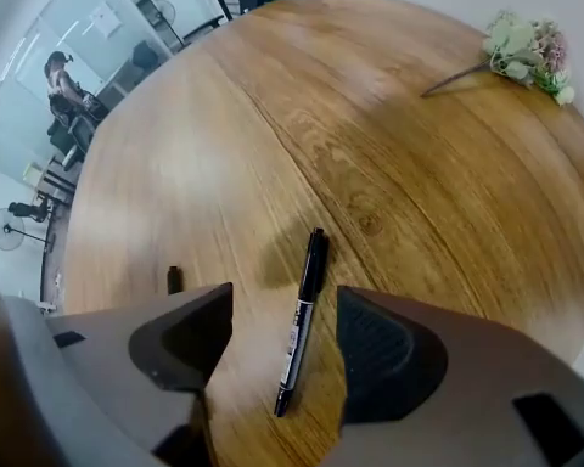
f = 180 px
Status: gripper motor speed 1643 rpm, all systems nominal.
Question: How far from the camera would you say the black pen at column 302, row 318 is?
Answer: The photo places the black pen at column 302, row 318 at a depth of 126 mm.

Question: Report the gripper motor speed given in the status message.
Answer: The gripper motor speed is 1643 rpm.

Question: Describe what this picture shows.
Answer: A gripper is positioned over a wood-grain table with a black-capped marker between its jaws, another dark-ended item partly hidden at the left, a sprig of flowers at the upper right, and a person seated in the background.

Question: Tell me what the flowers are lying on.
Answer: The flowers are lying on a wooden table.

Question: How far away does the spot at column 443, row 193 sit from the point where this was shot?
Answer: The camera is separated from the spot at column 443, row 193 by 119 mm.

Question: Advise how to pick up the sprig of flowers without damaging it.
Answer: Grip it lightly by the stem so the petals and leaves don't get crushed.

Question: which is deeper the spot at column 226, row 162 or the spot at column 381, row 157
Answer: Of the two, the spot at column 226, row 162 and the spot at column 381, row 157, the farther is the spot at column 226, row 162.

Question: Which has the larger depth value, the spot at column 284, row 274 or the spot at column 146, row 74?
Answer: In terms of distance to the camera, between the spot at column 284, row 274 and the spot at column 146, row 74 the larger belongs to the spot at column 146, row 74.

